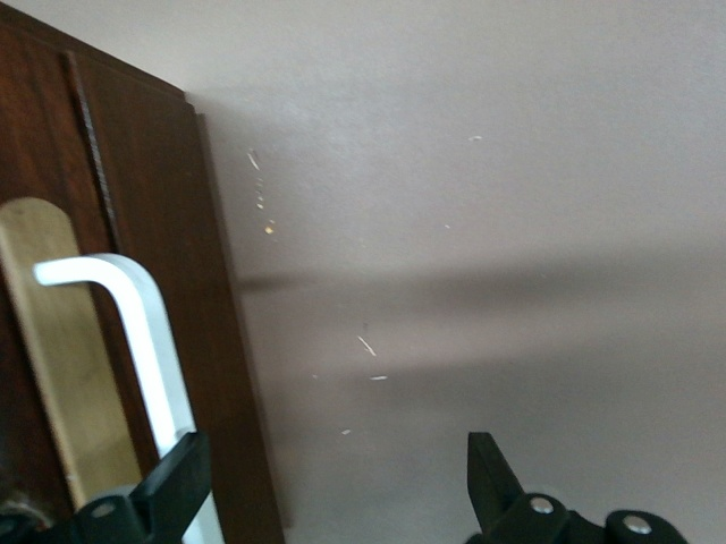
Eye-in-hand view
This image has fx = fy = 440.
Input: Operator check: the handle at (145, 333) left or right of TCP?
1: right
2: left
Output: 2: left
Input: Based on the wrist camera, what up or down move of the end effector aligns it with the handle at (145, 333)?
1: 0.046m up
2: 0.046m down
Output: 1: 0.046m up
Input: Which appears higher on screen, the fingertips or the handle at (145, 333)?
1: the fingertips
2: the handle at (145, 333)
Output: 2: the handle at (145, 333)
